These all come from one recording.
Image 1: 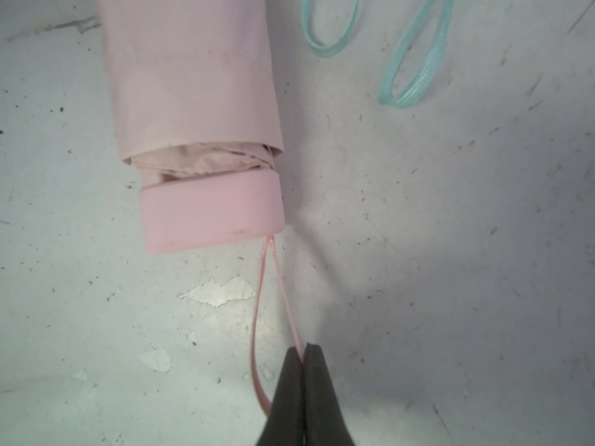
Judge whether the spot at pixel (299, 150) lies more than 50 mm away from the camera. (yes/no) Yes
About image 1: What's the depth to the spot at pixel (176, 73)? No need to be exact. 85 mm
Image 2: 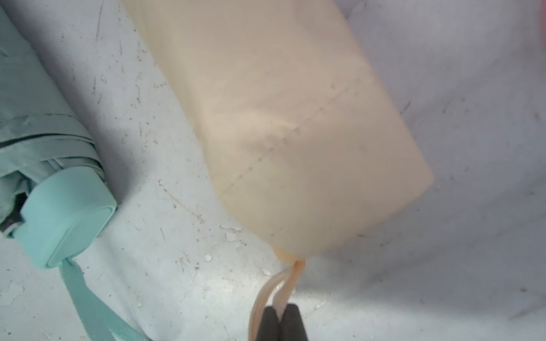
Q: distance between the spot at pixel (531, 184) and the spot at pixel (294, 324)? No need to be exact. 104 mm
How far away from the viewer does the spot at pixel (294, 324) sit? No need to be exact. 81 mm
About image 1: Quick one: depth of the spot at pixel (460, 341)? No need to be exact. 104 mm
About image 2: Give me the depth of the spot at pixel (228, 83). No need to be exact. 80 mm
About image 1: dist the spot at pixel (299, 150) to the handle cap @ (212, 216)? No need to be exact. 51 mm
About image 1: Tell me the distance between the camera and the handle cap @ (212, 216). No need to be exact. 89 mm
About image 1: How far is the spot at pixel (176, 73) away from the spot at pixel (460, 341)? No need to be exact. 145 mm
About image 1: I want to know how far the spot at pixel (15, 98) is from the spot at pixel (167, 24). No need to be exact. 135 mm
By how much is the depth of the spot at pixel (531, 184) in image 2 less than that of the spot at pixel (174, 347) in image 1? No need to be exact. 28 mm
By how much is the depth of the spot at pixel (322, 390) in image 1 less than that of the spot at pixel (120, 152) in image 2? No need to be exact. 76 mm
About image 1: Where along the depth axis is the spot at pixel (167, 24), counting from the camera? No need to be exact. 84 mm
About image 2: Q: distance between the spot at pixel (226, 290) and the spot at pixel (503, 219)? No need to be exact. 129 mm
